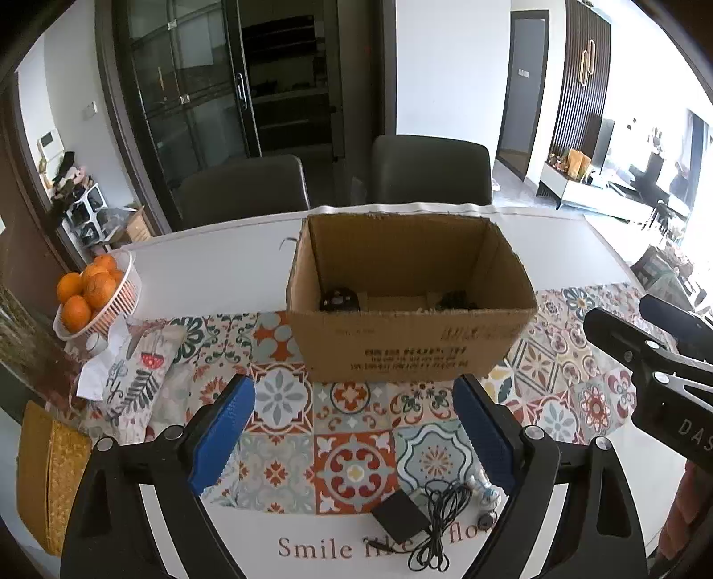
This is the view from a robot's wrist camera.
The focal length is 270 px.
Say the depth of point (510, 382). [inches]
12.4 inches
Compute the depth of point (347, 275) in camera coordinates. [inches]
14.9 inches
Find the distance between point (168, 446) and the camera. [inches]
2.4 inches
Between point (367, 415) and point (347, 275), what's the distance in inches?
7.4 inches
